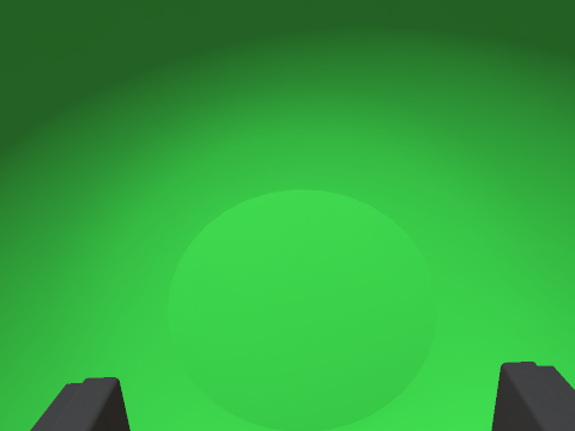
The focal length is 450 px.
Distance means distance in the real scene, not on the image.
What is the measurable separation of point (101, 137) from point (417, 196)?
0.077m

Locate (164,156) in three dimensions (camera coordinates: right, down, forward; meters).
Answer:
(-0.030, -0.014, 0.110)

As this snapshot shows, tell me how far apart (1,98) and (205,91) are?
0.038 metres

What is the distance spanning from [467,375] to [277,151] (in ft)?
0.281

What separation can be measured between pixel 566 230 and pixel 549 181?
0.045ft

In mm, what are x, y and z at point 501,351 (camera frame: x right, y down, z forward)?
(60, 38, 123)

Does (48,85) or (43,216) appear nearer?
(48,85)

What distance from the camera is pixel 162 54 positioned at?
0.090m

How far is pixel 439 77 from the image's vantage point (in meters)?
0.092

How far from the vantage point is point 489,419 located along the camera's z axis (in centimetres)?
12.6

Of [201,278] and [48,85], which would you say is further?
[201,278]

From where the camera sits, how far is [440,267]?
0.122 metres

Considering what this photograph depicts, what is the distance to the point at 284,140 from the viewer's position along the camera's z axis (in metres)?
0.112

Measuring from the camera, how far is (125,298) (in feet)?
0.414

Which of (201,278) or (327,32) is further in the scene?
(201,278)

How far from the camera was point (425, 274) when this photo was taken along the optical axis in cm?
12.3

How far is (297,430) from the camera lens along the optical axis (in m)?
0.139
